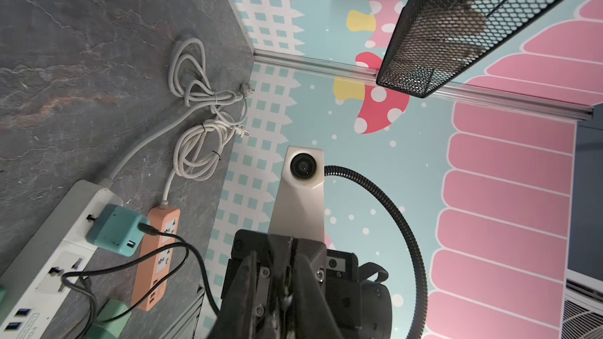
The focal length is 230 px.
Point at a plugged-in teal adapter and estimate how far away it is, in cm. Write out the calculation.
Location: (113, 234)
Opposite edges: (96, 219), (140, 240)
Apparent size = sqrt((140 - 96)^2 + (240 - 219)^2) = 49 px
Actual size ≈ 5.2 cm
Depth = focal length * actual size / apparent size = 230 * 5.2 / 49 = 24.4 cm
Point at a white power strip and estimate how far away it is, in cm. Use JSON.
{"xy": [58, 250], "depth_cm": 22.0}
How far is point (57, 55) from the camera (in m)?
0.21
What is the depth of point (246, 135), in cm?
71.7
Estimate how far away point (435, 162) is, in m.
0.68
